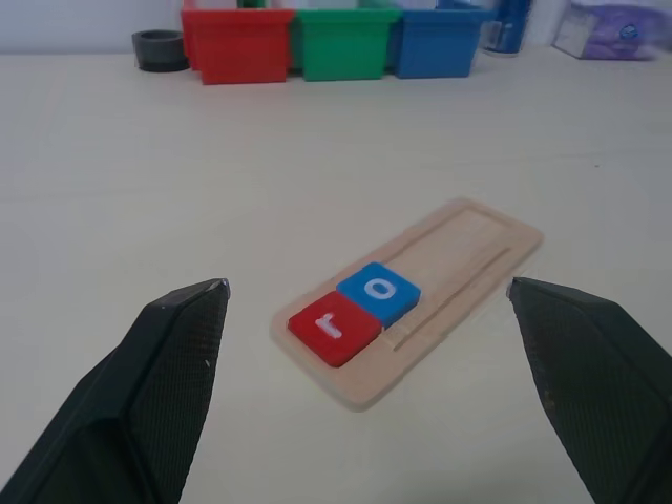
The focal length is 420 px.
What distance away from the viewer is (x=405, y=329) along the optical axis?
20.8 centimetres

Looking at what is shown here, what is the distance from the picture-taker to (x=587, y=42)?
2.284 feet

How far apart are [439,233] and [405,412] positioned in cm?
13.8

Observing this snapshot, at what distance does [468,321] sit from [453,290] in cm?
2.1

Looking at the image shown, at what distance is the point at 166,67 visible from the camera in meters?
0.54

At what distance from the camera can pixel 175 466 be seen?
70 millimetres

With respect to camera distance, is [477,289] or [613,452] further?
[477,289]

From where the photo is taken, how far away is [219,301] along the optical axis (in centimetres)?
9.7

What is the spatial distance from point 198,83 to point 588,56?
25.94 inches

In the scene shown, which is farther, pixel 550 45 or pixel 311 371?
pixel 550 45

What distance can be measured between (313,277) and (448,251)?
0.290 ft

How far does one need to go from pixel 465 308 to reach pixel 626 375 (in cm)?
16.5

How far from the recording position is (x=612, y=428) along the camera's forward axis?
0.07 m

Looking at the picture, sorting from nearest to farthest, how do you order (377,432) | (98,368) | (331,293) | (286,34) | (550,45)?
1. (98,368)
2. (377,432)
3. (331,293)
4. (286,34)
5. (550,45)

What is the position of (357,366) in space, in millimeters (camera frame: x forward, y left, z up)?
(188, -9, -51)

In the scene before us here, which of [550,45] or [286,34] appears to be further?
[550,45]

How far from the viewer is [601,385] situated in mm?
68

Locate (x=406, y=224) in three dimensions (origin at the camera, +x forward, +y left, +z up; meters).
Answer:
(0.294, -0.049, 0.022)

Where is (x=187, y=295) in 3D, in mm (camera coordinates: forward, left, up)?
(84, 31, -8)

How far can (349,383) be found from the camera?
0.18 metres

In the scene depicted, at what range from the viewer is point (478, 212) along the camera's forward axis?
30.6cm

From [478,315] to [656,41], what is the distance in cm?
79.1

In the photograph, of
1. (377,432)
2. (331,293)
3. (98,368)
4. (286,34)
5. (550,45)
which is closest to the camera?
(98,368)
